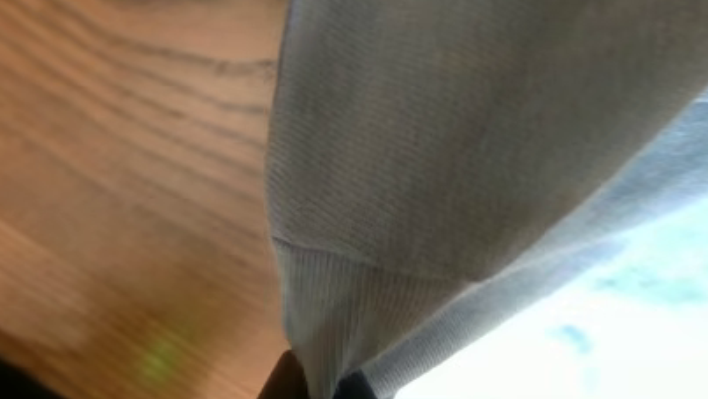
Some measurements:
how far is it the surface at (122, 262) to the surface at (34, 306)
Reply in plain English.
approx 2.1 inches
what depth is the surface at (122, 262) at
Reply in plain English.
Roughly 7.4 inches.
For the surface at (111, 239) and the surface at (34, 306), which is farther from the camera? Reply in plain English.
The surface at (34, 306) is deeper.
